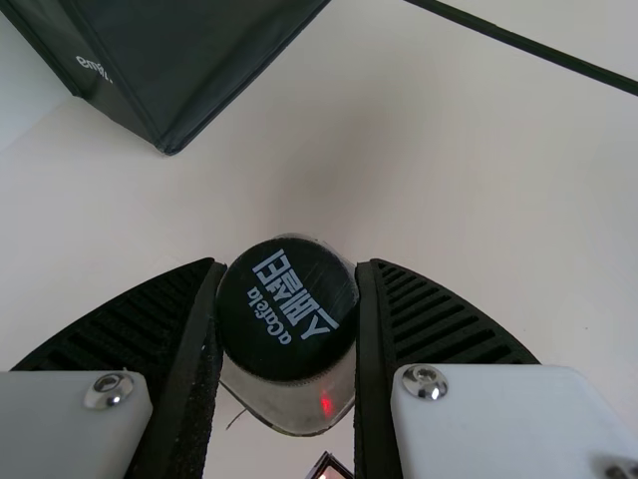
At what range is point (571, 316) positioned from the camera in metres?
0.265

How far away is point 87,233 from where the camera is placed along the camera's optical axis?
0.308m

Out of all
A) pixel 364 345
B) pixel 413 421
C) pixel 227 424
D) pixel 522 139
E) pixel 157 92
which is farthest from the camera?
pixel 522 139

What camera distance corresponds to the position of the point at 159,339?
8.7cm

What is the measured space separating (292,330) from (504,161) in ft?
0.918

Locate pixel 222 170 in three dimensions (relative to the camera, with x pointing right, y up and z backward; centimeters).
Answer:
(-8.0, 5.3, -32.5)

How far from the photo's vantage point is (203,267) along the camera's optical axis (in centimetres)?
11.7

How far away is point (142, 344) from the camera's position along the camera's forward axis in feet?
0.277

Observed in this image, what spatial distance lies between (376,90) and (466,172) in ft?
0.364

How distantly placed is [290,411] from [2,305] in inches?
11.08

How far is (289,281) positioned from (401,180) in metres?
0.228

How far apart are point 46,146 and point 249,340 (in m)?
0.347

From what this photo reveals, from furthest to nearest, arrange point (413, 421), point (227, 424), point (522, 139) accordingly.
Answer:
point (522, 139)
point (227, 424)
point (413, 421)

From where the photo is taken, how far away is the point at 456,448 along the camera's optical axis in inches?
2.27

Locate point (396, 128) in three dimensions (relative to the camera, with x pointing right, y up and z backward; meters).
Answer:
(0.066, 0.090, -0.334)

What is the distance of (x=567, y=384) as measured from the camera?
67 millimetres

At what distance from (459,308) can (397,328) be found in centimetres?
1.8

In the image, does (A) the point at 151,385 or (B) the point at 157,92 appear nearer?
(A) the point at 151,385

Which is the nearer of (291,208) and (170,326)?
(170,326)

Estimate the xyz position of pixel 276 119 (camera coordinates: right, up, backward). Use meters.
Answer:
(-0.037, 0.101, -0.344)

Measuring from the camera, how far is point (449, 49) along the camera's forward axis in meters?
0.366

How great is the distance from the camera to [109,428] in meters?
0.061

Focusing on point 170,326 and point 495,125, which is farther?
point 495,125
